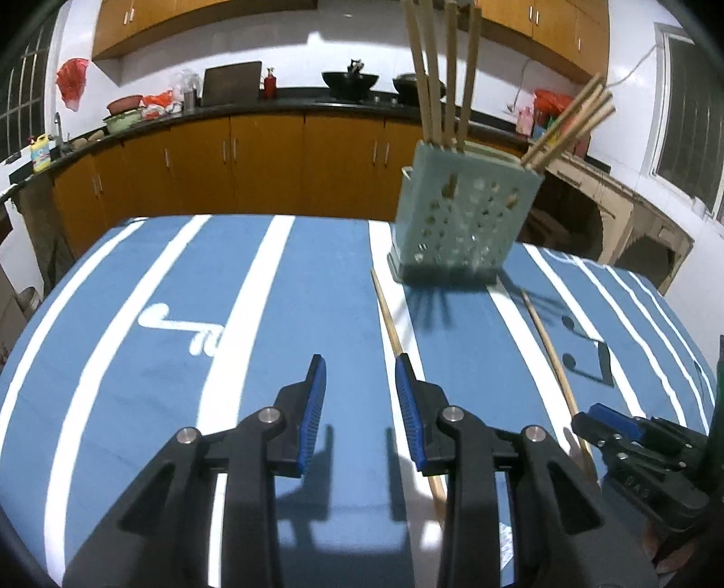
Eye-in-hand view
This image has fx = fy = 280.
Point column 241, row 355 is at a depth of 0.20 meters.
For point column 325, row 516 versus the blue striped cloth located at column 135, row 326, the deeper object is the blue striped cloth located at column 135, row 326.
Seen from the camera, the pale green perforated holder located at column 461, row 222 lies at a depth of 0.24 meters.
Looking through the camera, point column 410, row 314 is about 0.25 meters away.
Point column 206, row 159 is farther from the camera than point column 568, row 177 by 0.31 meters.
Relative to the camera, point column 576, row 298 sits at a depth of 0.31 meters.
